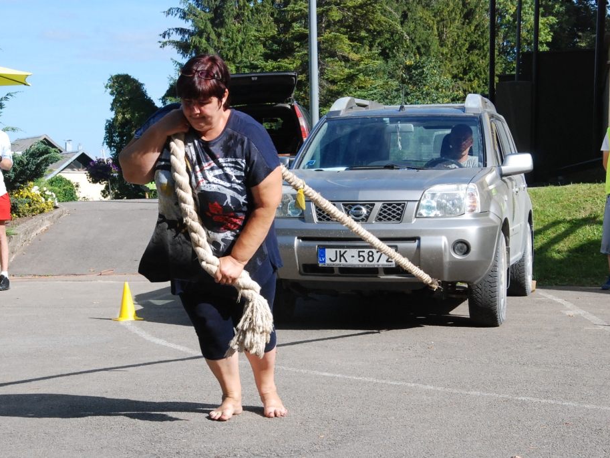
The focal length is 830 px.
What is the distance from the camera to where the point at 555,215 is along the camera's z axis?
12627 mm

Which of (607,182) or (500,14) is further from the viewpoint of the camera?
(500,14)

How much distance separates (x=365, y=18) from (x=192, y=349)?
39.9 m

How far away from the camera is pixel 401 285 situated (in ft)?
21.6

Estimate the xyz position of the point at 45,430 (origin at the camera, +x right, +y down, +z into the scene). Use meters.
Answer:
(-1.29, 1.00, 4.09)

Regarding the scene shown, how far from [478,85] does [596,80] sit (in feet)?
135

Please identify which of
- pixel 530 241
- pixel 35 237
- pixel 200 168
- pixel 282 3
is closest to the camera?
pixel 200 168

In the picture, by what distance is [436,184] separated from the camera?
664cm

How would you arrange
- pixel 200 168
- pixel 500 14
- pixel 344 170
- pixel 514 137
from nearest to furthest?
pixel 200 168
pixel 344 170
pixel 514 137
pixel 500 14

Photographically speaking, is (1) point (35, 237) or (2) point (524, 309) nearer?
(2) point (524, 309)

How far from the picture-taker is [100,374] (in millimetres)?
5409

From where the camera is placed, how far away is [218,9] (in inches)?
2404

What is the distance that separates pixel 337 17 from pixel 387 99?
6.28 metres

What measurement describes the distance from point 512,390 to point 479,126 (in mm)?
3485

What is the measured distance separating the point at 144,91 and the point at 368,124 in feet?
200

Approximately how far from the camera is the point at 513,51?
68785 millimetres

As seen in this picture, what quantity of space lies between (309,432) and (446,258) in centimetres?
278

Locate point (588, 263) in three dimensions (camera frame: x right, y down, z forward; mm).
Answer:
(3689, 444, 10805)

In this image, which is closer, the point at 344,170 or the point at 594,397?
the point at 594,397

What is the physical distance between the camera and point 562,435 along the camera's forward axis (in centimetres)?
398

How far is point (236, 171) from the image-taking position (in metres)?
3.84

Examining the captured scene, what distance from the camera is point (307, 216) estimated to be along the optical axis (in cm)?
676

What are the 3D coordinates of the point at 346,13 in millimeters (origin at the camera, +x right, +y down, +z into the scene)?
(2176, -11341, 43437)
